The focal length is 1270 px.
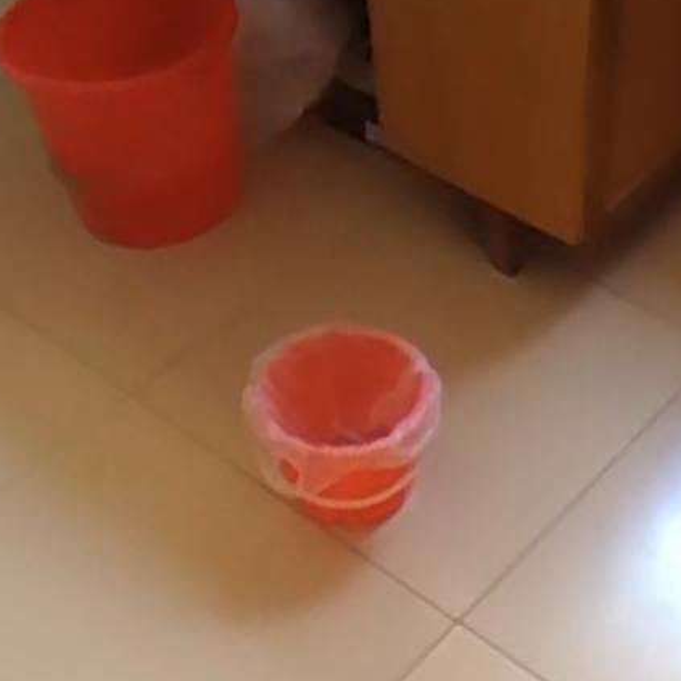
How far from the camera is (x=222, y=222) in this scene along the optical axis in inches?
74.34

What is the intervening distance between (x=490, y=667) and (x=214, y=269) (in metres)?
0.749

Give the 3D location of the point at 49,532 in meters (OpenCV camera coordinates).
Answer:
(-0.407, 0.270, 1.805)

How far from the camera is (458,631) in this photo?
150.5 cm

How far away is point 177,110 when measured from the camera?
1769 millimetres

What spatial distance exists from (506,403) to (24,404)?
26.52 inches

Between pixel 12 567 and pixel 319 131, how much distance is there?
2.532ft

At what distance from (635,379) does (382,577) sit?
0.475m

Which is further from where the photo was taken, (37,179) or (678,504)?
(37,179)

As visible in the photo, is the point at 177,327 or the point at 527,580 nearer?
the point at 527,580

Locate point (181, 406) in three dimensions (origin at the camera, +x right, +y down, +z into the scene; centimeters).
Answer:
(-22.2, 9.3, 179.6)

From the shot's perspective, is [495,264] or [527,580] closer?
[527,580]

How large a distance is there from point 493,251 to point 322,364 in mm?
397

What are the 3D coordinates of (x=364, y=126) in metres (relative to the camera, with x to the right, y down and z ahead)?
(0.040, -0.340, 2.047)

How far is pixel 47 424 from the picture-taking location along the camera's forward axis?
1.808 m

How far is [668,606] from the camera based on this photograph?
1.633 metres

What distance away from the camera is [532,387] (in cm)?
170.9

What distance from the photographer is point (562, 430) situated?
1745 millimetres

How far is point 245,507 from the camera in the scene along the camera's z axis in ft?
5.786

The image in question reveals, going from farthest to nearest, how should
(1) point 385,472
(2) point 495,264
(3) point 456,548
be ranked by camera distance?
1. (2) point 495,264
2. (3) point 456,548
3. (1) point 385,472

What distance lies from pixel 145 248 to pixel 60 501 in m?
0.402

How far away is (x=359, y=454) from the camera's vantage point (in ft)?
4.962

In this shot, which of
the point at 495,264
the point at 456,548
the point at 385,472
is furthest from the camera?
the point at 495,264
